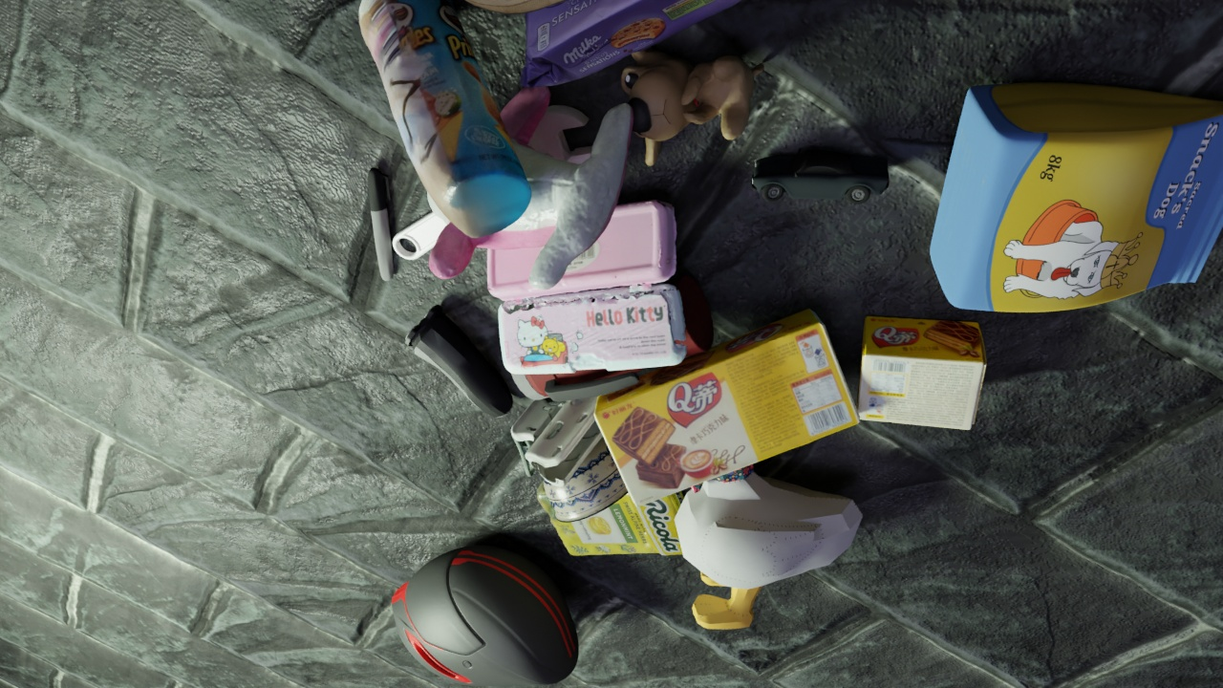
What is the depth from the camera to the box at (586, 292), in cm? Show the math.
Edges: (488, 291), (678, 291)
Actual span across the line of sight ≈ 17.8 cm
Apparent span = 678 - 488 = 190 px
Focal length ≈ 880 px
Depth = focal length × actual span / apparent span = 880 × 17.8 / 190 = 82.4 cm
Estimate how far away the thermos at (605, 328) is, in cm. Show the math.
Edges: (502, 356), (712, 323)
Actual span across the line of sight ≈ 21.2 cm
Apparent span = √((712 - 502)² + (356 - 323)²) = 213 px
Depth = focal length × actual span / apparent span = 880 × 21.2 / 213 = 87.6 cm
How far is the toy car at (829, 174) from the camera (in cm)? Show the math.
Edges: (753, 174), (889, 176)
Actual span across the line of sight ≈ 11.4 cm
Apparent span = √((889 - 753)² + (176 - 174)²) = 136 px
Depth = focal length × actual span / apparent span = 880 × 11.4 / 136 = 73.8 cm
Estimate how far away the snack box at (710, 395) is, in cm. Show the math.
Edges: (609, 451), (837, 360)
Actual span across the line of sight ≈ 23.7 cm
Apparent span = √((837 - 609)² + (451 - 360)²) = 245 px
Depth = focal length × actual span / apparent span = 880 × 23.7 / 245 = 85.1 cm
